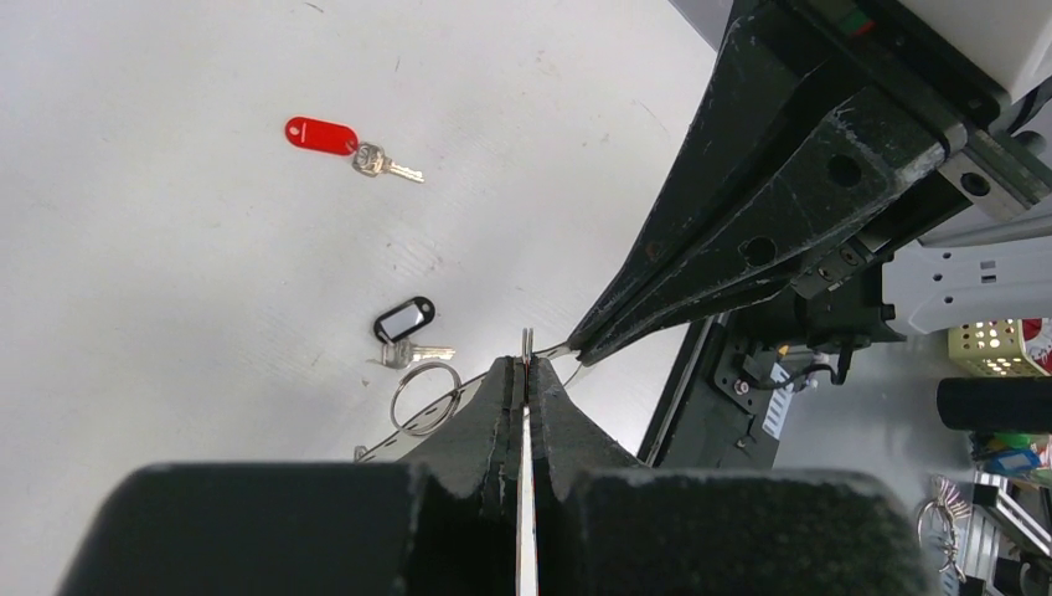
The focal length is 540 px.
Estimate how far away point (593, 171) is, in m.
0.49
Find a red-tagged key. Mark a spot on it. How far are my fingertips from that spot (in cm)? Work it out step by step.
Where the fingertips would meet: at (527, 369), depth ≈ 14.9 cm
Red-tagged key: at (315, 135), depth ≈ 38.0 cm
Ahead = object depth - fingertip depth = 38.0 - 14.9 = 23.1 cm
Right of the fingertips ≈ -15.2 cm
Down from the fingertips ≈ -13.6 cm
Distance = √(ahead² + right² + down²) = √(23.1² + (-15.2)² + (-13.6)²) = 30.8 cm
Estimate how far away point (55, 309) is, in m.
0.30
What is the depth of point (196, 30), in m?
0.35
